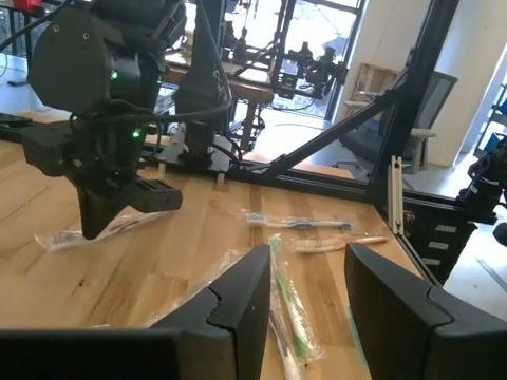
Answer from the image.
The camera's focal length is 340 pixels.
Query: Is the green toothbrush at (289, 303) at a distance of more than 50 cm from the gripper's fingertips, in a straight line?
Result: no
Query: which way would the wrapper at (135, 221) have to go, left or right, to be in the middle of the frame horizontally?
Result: right
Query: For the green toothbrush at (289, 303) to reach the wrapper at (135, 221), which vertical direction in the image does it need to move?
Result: up
